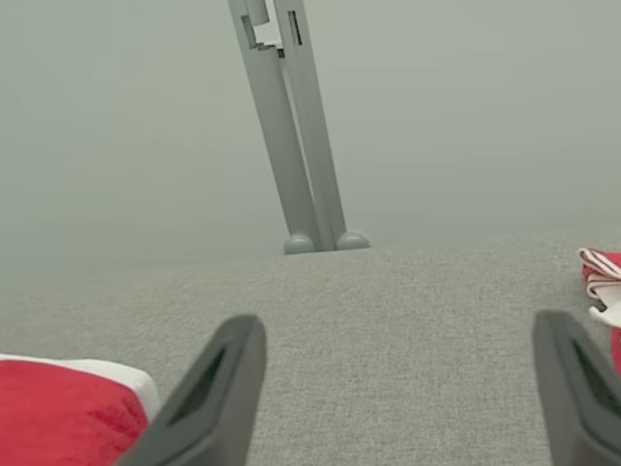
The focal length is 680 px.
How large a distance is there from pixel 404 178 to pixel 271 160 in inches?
6.30

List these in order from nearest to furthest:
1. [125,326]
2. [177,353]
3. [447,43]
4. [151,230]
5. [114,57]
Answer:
[177,353], [125,326], [447,43], [114,57], [151,230]

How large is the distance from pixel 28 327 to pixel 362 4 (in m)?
0.449

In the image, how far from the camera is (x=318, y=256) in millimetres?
515

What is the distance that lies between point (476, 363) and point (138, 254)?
64.3 cm

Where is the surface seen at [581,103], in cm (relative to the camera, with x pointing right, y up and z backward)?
(29.1, 13.8, -70.8)

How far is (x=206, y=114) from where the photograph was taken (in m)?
0.810

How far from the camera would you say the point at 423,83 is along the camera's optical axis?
733mm

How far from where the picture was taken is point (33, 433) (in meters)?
0.283

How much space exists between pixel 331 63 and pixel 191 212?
10.52 inches

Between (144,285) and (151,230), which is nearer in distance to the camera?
(144,285)

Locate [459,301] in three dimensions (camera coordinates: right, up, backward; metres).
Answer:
(0.093, -0.043, -0.413)

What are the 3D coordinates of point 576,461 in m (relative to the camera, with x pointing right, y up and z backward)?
(0.034, -0.029, -0.081)

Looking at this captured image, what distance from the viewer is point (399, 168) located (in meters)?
0.783

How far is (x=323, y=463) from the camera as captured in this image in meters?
0.312

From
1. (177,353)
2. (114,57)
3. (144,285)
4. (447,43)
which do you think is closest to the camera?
(177,353)

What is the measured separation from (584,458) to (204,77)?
75.4 centimetres

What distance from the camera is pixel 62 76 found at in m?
0.822

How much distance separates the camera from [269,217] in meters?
0.857

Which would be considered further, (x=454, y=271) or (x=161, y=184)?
(x=161, y=184)

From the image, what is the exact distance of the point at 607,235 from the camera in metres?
0.459

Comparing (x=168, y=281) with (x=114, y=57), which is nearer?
(x=168, y=281)

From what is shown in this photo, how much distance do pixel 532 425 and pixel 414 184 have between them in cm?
50.6
